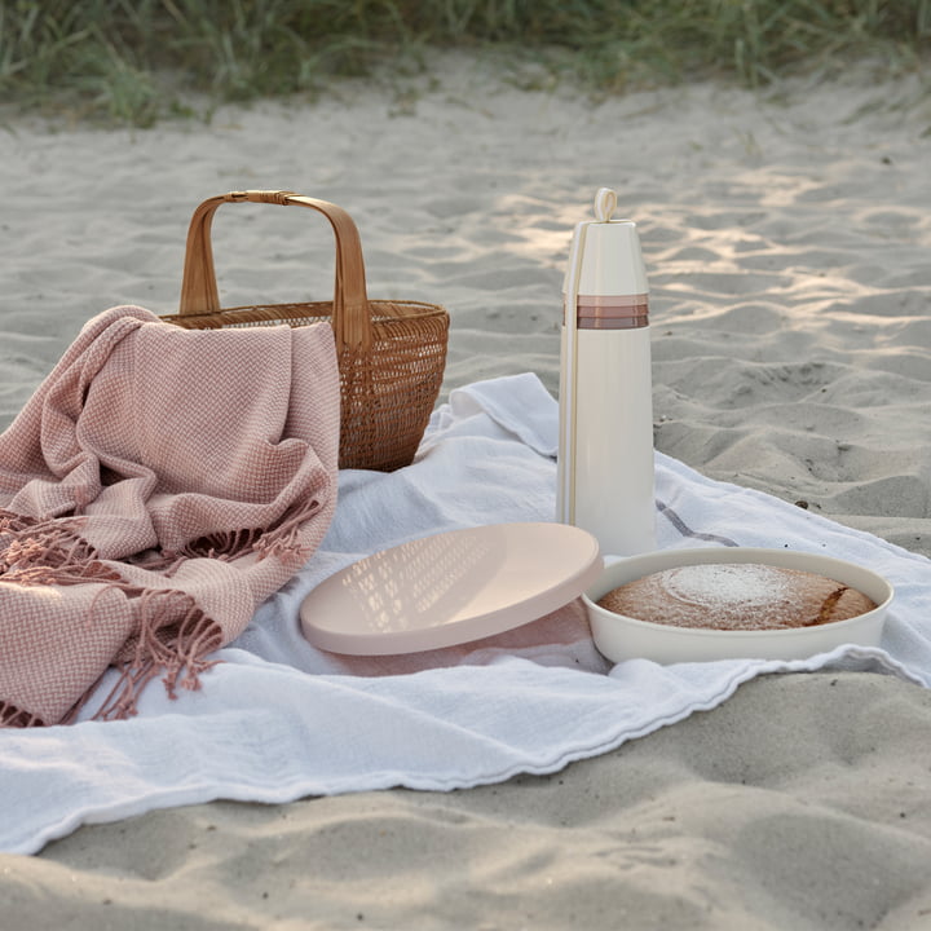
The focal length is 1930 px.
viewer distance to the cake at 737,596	148.7 centimetres
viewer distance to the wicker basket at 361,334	177.2 centimetres
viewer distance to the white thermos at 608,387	165.0 centimetres
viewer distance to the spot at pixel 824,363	225.5 centimetres
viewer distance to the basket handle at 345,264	174.0 centimetres
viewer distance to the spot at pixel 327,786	133.4 centimetres
